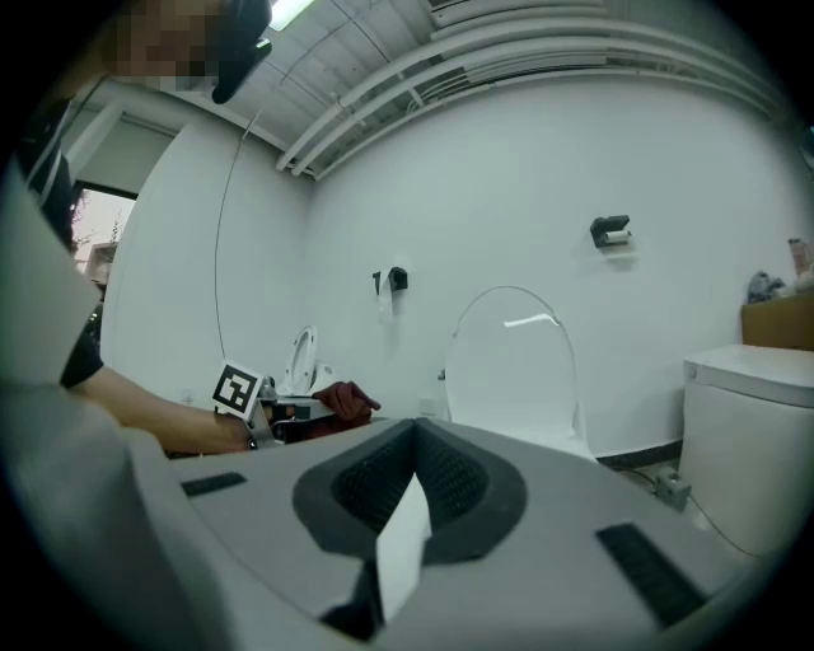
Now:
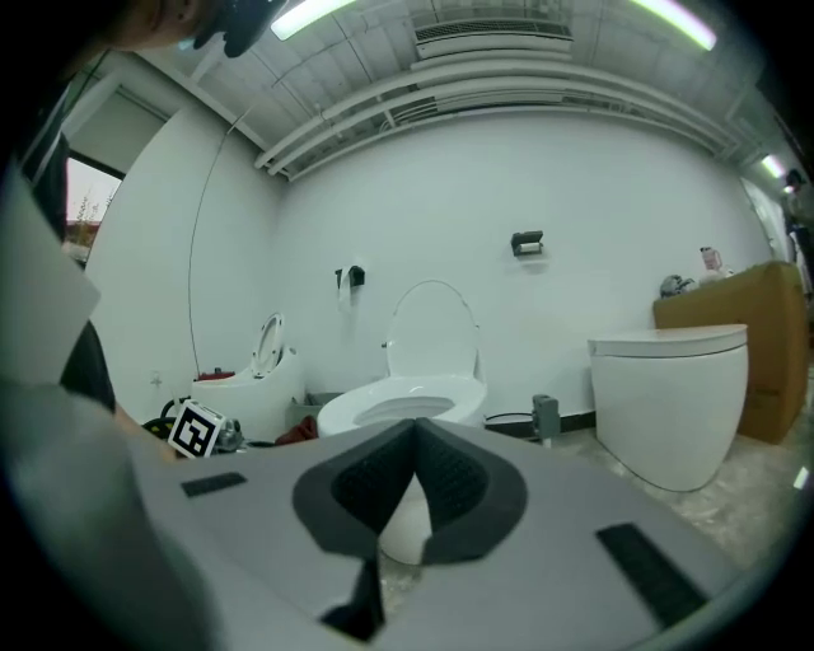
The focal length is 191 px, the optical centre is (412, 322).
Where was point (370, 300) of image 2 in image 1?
[418, 311]
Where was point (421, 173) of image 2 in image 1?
[464, 152]
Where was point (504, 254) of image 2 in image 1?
[583, 247]
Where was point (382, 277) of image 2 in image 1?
[431, 281]
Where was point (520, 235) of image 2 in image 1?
[603, 221]
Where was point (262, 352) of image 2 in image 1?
[295, 370]
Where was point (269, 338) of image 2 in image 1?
[301, 355]
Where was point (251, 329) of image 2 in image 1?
[287, 342]
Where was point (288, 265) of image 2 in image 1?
[321, 271]
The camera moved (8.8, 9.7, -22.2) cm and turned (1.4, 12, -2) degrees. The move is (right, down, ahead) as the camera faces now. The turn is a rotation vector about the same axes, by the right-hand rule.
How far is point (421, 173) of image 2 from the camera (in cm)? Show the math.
Match in image 1: (464, 152)
Lens distortion: too large to triangulate
Estimated depth ≈ 128.3 cm
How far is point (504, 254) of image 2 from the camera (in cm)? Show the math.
Match in image 1: (583, 247)
Lens distortion: too large to triangulate
Estimated depth ≈ 103.9 cm
